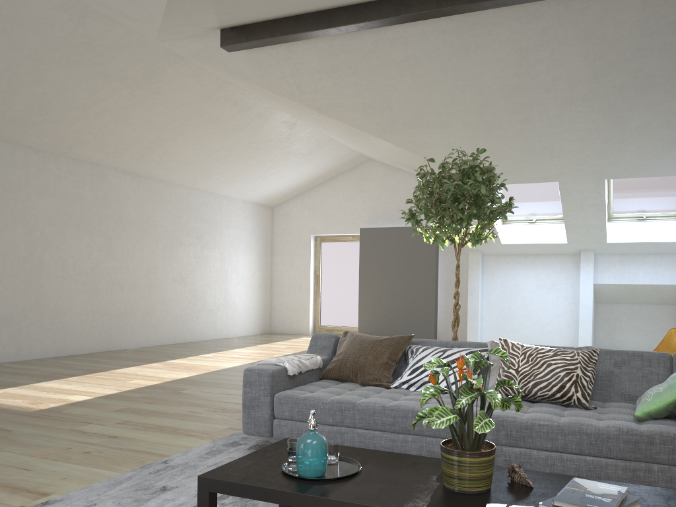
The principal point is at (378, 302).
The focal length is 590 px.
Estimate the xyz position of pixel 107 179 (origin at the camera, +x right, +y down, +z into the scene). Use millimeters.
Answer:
(-4059, -1833, 8788)

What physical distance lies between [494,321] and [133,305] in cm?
601

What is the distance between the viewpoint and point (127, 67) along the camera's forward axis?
6.71 metres

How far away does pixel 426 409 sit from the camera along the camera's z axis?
2059mm

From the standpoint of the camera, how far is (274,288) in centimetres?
1294

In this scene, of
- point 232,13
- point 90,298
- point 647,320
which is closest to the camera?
point 232,13

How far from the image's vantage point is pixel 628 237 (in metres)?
9.05

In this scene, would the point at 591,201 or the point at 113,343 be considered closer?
the point at 591,201

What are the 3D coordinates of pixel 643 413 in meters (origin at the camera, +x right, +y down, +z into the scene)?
(1.25, 0.53, 2.76)

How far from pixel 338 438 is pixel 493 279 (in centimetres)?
749

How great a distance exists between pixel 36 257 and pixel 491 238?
6.44m

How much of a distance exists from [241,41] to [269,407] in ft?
13.8

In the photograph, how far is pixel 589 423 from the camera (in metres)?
2.72

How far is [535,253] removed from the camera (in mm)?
9936

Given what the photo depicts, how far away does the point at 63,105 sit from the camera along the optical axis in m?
7.00

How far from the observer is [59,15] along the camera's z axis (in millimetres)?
5640

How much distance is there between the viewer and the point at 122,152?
8503 millimetres

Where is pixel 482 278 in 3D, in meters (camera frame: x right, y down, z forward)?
(1.84, -0.42, 10.32)

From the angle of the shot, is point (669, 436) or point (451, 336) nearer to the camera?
point (669, 436)

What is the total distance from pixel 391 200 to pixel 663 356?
895cm

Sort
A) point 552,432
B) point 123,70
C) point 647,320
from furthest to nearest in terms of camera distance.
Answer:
1. point 647,320
2. point 123,70
3. point 552,432

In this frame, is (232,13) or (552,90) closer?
(232,13)

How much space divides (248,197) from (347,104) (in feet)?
17.7
